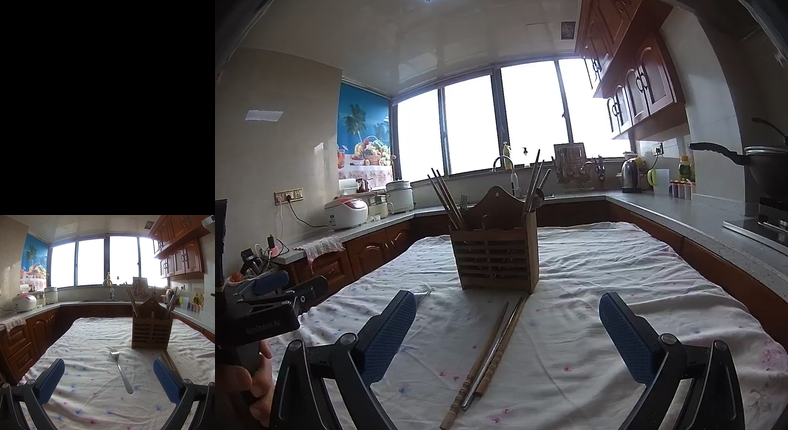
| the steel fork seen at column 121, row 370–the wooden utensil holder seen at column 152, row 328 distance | 0.19 m |
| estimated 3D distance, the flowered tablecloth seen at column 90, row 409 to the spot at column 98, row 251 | 2.41 m |
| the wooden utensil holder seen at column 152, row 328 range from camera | 0.38 m |
